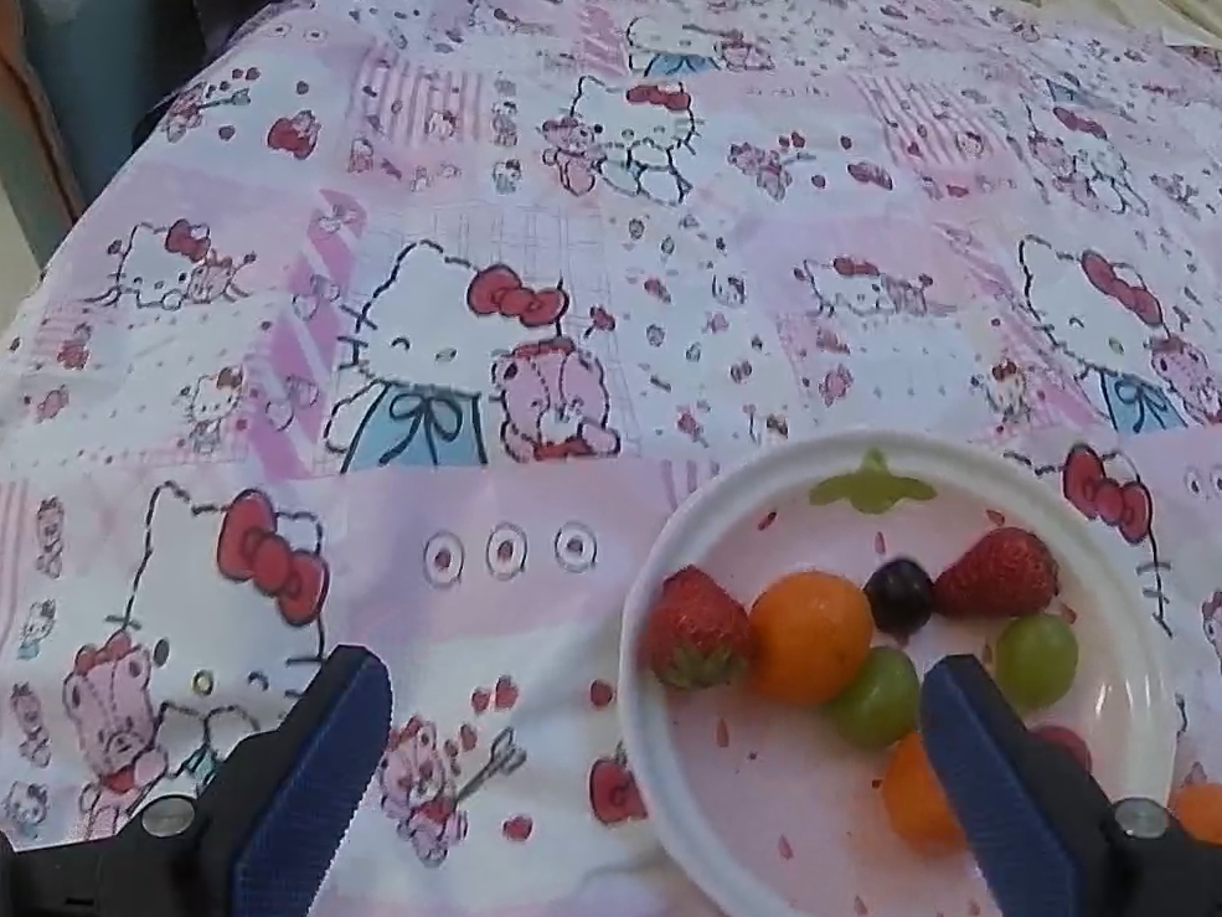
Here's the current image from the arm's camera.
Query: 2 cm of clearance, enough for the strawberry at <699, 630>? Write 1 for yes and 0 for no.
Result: 0
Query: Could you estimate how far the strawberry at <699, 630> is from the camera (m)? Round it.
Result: The depth is 0.21 m.
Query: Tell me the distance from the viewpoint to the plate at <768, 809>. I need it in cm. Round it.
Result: Roughly 22 cm.
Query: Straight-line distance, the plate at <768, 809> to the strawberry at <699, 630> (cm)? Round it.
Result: Looks like 7 cm.
